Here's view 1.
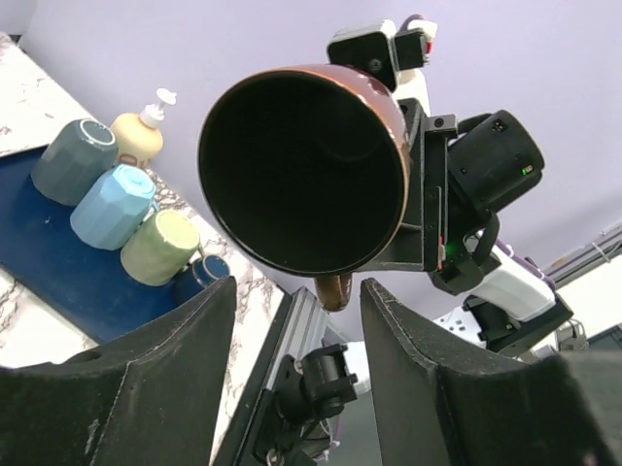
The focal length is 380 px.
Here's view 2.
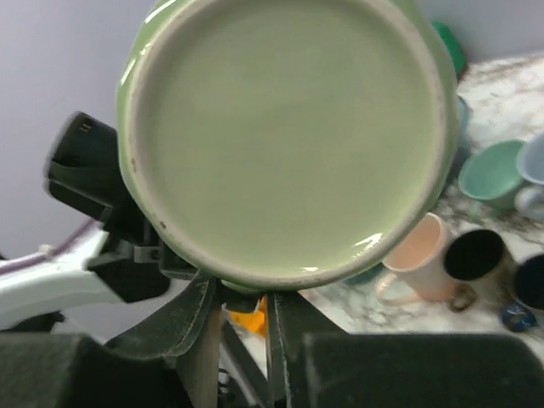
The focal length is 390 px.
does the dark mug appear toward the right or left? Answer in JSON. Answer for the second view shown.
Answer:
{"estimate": "right"}
